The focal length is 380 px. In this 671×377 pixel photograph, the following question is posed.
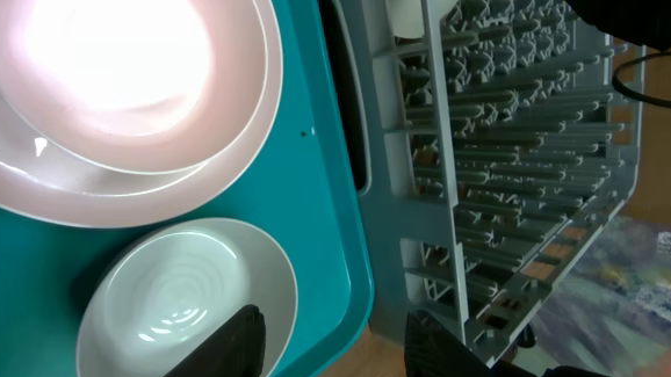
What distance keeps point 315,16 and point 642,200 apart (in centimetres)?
79.6

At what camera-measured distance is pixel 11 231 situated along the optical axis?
0.18m

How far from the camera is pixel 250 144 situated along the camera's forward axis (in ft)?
0.78

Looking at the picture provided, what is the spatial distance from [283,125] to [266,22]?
2.85 inches

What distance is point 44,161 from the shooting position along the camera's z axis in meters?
0.18

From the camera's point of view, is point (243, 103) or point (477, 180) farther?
point (477, 180)

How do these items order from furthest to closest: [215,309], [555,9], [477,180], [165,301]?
[555,9] > [477,180] > [215,309] > [165,301]

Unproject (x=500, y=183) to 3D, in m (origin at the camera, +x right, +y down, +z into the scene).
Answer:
(0.184, -0.005, 0.419)

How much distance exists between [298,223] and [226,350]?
0.23 m

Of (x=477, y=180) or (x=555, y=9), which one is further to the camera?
(x=555, y=9)

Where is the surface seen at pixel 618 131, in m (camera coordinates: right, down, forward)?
(0.430, -0.086, 0.568)

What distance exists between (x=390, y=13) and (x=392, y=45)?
20mm

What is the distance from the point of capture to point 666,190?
708 millimetres

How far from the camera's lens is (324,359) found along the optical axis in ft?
1.03

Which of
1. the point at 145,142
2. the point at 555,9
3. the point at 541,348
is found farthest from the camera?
the point at 541,348

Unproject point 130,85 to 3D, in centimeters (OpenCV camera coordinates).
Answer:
(-11.2, -5.6, 20.5)

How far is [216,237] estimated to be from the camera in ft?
0.79

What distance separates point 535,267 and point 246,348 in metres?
0.44

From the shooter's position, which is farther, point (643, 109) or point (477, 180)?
point (643, 109)

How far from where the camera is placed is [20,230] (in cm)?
18.6

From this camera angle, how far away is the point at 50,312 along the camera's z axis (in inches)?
7.77

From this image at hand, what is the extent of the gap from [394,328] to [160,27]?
0.30 m

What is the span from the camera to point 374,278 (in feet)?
1.11
